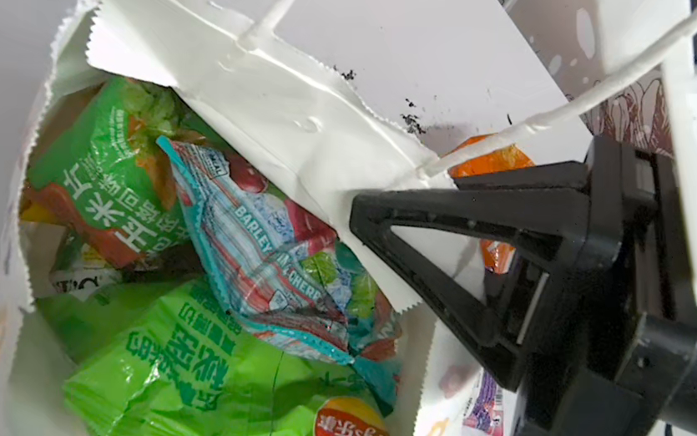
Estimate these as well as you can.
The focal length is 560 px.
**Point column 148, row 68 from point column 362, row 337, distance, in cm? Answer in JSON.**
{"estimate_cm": 13.1}

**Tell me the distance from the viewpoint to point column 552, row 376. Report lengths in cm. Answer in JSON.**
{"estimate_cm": 17.8}

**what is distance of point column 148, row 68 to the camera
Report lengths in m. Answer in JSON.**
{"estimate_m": 0.190}

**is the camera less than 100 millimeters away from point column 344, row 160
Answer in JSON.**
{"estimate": false}

